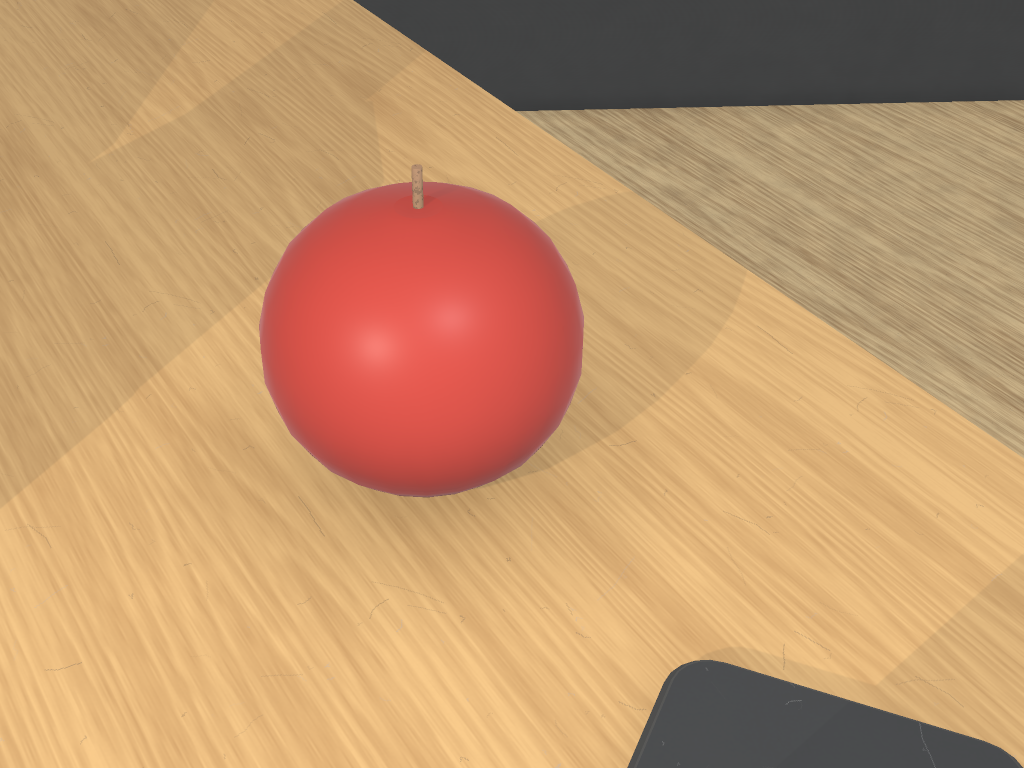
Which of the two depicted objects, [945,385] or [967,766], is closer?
[967,766]

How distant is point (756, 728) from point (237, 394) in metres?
0.177

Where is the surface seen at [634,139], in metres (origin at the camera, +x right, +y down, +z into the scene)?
(0.237, -0.474, 2.637)

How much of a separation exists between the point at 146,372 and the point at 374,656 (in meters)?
0.130

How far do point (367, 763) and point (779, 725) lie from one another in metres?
0.084

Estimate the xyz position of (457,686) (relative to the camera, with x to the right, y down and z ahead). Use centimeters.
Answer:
(-1.2, 6.5, 29.4)

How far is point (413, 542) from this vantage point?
331 mm

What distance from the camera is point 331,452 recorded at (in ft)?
1.039

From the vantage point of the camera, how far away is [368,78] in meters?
0.557

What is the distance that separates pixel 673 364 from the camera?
1.290 ft

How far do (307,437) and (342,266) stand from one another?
42 millimetres

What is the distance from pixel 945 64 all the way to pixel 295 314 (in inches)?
105.35

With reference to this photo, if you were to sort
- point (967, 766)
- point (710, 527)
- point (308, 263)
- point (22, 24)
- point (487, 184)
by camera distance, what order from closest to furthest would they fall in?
point (967, 766)
point (308, 263)
point (710, 527)
point (487, 184)
point (22, 24)

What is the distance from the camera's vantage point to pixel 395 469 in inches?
12.33

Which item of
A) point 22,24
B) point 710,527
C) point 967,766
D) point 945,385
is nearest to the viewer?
point 967,766

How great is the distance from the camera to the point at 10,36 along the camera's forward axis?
0.590 m

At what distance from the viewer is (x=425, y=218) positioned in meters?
0.311

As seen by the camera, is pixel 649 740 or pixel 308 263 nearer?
pixel 649 740

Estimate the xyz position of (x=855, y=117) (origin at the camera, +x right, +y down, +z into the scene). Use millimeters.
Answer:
(688, -533, 2726)

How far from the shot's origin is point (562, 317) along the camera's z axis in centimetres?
31.7

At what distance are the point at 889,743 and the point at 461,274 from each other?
133 mm

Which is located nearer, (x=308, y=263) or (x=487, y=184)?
(x=308, y=263)

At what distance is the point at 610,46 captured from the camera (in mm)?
2671
